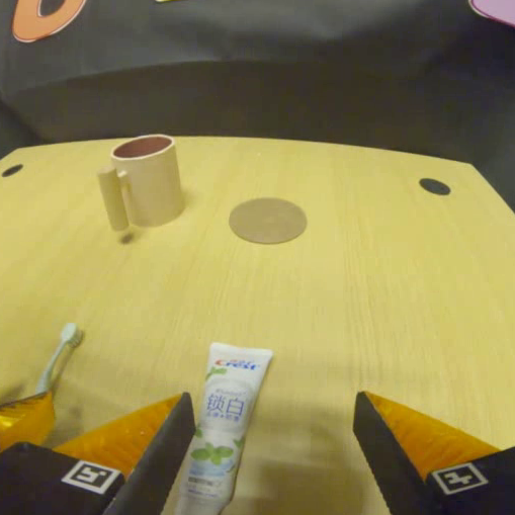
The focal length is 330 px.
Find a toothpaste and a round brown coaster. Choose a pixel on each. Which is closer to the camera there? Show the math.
Toothpaste: at (235, 364), depth ≈ 22.6 cm
Round brown coaster: at (266, 221), depth ≈ 38.4 cm
Comparison: 22.6 < 38.4
Answer: toothpaste
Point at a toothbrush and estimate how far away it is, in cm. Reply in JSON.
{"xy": [73, 334], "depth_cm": 23.6}
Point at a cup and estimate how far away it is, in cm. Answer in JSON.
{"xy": [141, 187], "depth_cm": 33.5}
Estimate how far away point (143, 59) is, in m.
0.486
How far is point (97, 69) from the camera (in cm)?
49.7
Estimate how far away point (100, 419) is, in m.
0.190
